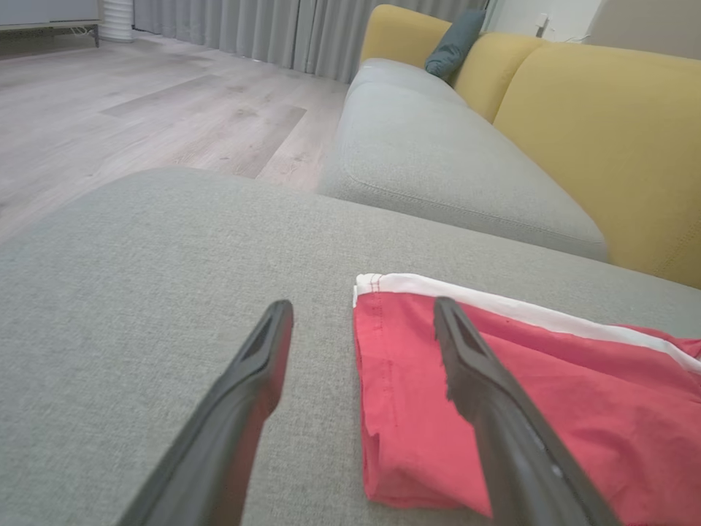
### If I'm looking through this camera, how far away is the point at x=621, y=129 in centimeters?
76.0 cm

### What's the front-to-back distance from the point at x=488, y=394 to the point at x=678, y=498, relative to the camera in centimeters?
10.2 cm

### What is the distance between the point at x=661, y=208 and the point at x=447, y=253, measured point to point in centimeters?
52.5 cm

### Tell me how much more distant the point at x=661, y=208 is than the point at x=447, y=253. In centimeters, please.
24.2 cm

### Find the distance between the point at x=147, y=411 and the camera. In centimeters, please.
17.8 cm

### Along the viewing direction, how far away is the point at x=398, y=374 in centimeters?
20.4 cm

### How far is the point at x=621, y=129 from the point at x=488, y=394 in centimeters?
94.7 cm

